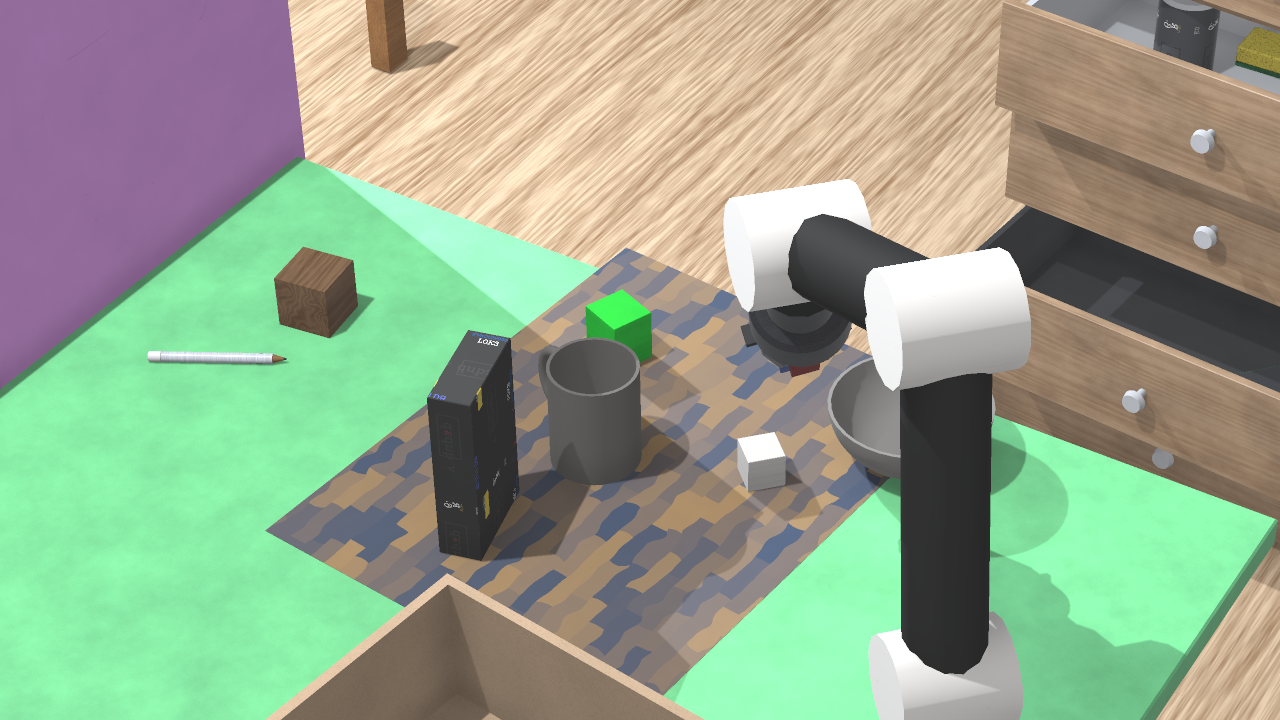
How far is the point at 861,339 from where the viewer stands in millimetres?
3743

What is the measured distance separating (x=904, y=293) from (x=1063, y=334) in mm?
1605

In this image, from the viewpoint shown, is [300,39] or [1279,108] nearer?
[1279,108]

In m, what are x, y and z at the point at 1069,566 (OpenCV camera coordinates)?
(0.354, 0.170, 2.266)

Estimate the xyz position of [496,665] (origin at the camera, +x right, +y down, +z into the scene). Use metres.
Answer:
(-0.110, 0.234, 2.101)

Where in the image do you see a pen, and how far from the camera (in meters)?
[213, 357], 2.489 meters

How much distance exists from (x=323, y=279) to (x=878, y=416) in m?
0.521

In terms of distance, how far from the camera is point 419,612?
2070mm

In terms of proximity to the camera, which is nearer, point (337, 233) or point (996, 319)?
point (996, 319)

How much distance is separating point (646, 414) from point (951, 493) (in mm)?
663

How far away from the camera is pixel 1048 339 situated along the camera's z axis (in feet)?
10.869

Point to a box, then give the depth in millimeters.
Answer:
[474, 444], 2206 millimeters

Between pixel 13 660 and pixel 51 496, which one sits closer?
pixel 13 660

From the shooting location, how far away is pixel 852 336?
12.297 feet

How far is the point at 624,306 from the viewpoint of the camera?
246.7cm

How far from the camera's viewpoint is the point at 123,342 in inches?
99.26

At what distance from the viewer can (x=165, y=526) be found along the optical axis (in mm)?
2323

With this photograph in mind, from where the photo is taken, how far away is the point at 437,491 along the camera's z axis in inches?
88.50

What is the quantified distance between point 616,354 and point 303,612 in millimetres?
350
